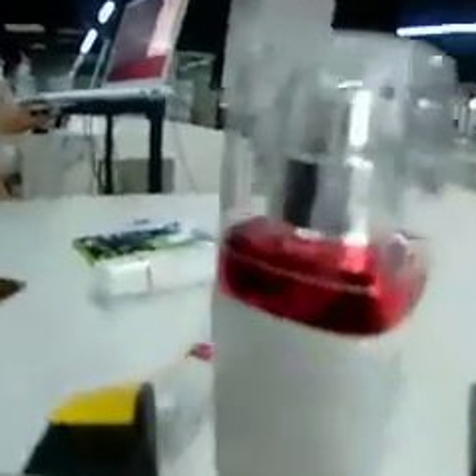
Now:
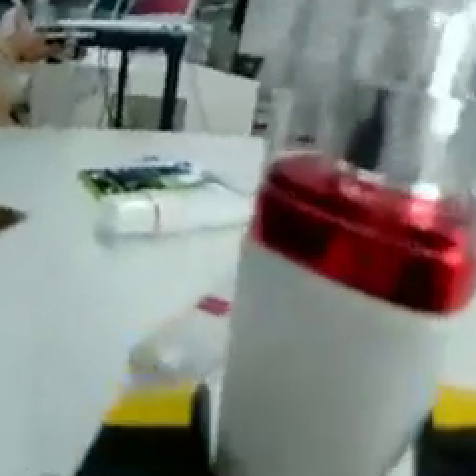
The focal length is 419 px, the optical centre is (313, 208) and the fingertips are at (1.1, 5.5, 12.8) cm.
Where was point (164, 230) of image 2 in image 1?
[157, 288]
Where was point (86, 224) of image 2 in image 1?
[83, 288]
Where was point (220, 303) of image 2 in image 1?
[208, 350]
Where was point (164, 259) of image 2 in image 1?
[158, 315]
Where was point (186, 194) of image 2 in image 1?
[177, 252]
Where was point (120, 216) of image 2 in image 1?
[114, 278]
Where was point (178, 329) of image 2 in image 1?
[173, 376]
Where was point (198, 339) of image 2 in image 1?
[190, 383]
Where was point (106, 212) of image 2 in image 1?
[101, 276]
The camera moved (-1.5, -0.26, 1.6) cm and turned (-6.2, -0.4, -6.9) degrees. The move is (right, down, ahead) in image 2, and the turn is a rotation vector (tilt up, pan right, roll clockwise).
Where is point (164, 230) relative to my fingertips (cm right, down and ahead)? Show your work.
In image 1: (157, 288)
Lens distortion: too large to triangulate
Depth by eye ≈ 30.9 cm
Right of the camera ≈ -11.5 cm
Down from the camera ≈ 1.7 cm
From the fingertips = (right, down, depth) − fingertips = (-11.5, 1.7, 30.9) − (1.1, 5.5, 12.8) = (-12.6, -3.8, 18.1) cm
Between the fingers? no
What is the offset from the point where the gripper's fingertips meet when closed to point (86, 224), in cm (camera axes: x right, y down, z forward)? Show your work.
In image 1: (83, 288)
Lens distortion: too large to triangulate
Depth by eye ≈ 30.4 cm
Right of the camera ≈ -18.4 cm
Down from the camera ≈ 1.3 cm
From the fingertips = (right, down, depth) − fingertips = (-18.4, 1.3, 30.4) − (1.1, 5.5, 12.8) = (-19.5, -4.2, 17.6) cm
Between the fingers? no
